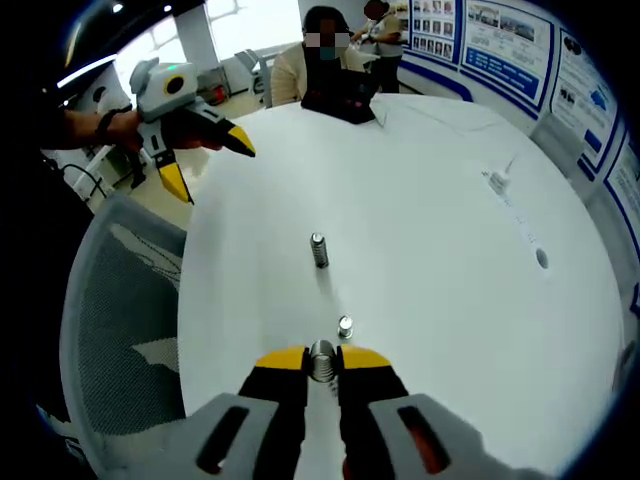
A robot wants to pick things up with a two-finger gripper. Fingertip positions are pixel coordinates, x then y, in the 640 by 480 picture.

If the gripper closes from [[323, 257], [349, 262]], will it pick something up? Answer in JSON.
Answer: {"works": false, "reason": "finger_hits_object"}

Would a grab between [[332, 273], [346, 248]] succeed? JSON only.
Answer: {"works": false, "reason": "misses"}

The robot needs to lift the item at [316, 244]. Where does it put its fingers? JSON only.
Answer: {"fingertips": [[313, 266], [326, 242]]}

